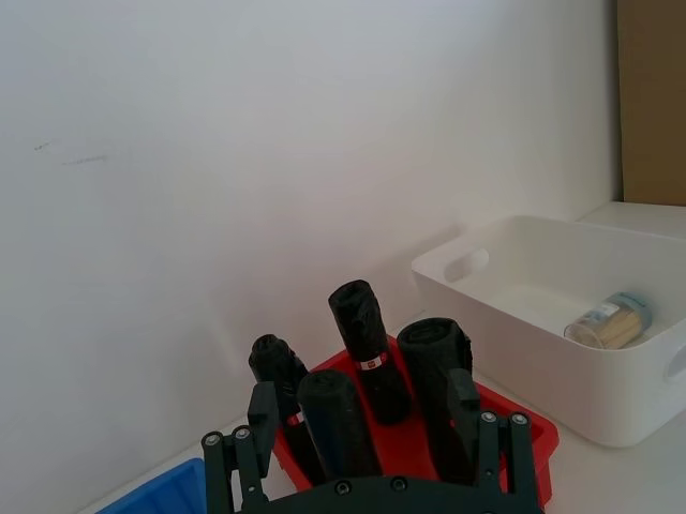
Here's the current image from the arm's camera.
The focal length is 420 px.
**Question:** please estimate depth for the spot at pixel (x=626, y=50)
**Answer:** 29.0 inches

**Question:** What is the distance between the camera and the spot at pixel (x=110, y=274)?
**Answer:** 17.6 inches

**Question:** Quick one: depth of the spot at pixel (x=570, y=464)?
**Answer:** 14.3 inches

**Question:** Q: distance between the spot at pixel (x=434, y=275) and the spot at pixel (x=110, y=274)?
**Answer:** 15.4 inches

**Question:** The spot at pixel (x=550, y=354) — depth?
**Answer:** 14.6 inches

